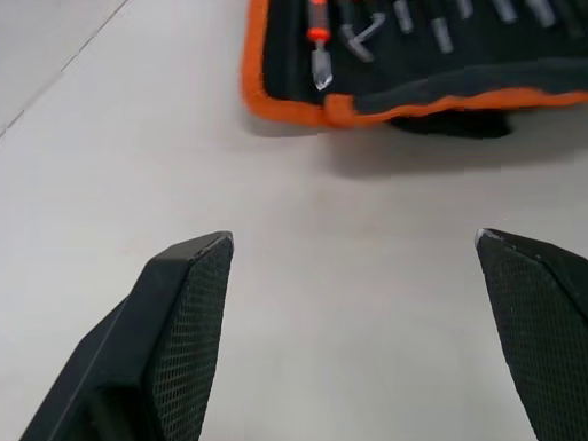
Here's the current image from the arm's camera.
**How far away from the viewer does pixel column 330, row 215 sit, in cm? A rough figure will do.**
16cm

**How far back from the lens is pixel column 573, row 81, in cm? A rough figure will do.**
15cm

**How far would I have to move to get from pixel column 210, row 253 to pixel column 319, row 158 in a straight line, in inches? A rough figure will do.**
4in

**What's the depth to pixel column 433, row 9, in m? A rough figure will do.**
0.21m

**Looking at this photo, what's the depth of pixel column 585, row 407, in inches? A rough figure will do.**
2in

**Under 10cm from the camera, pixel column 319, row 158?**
no

